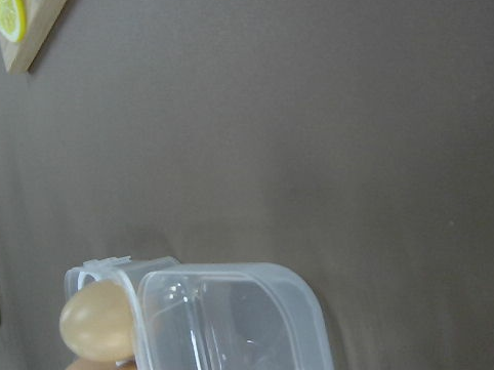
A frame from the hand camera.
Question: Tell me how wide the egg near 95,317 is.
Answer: approximately 39 mm

